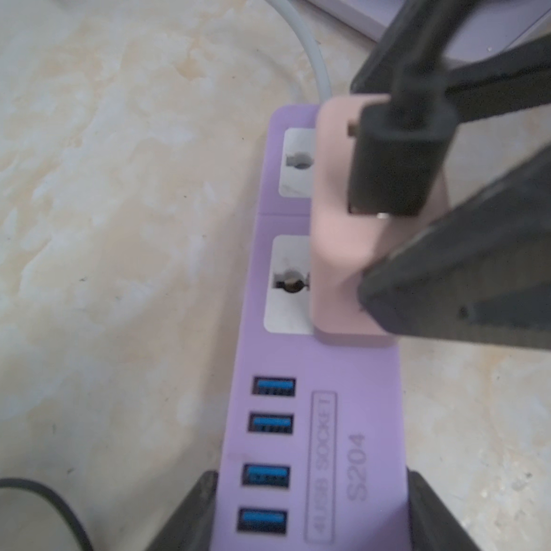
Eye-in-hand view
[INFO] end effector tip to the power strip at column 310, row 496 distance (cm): 2.5
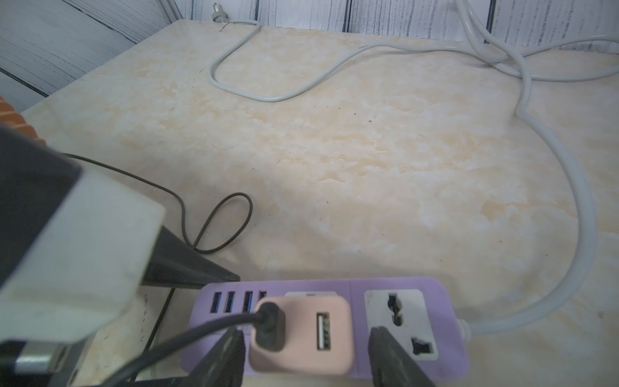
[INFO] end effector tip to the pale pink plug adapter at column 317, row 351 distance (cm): 2.0
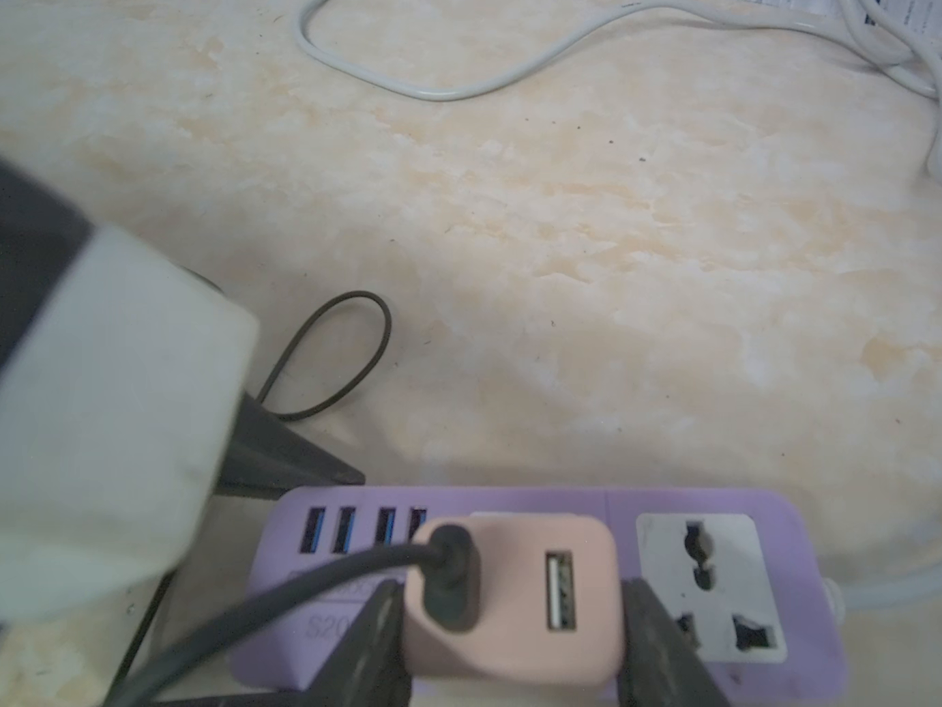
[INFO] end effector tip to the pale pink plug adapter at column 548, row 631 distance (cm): 2.5
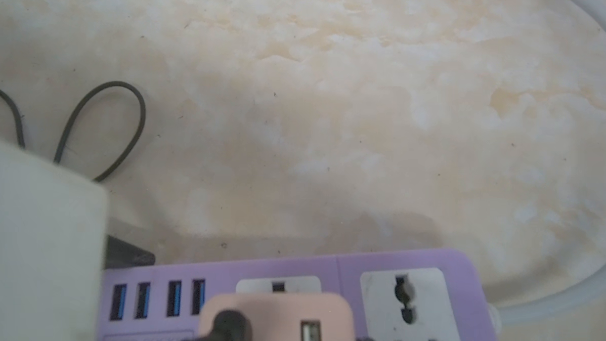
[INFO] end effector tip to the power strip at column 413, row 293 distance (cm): 5.5
